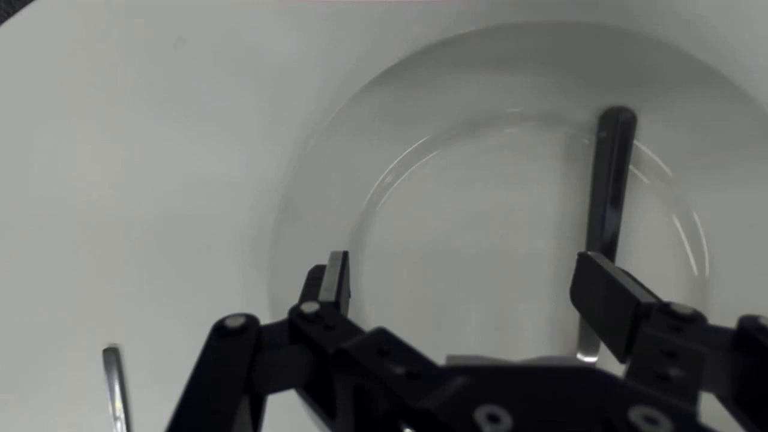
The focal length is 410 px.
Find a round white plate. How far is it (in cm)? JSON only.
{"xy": [441, 180], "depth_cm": 21.6}
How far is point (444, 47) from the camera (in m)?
0.193
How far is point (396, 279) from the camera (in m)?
0.227
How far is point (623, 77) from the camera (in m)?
0.187
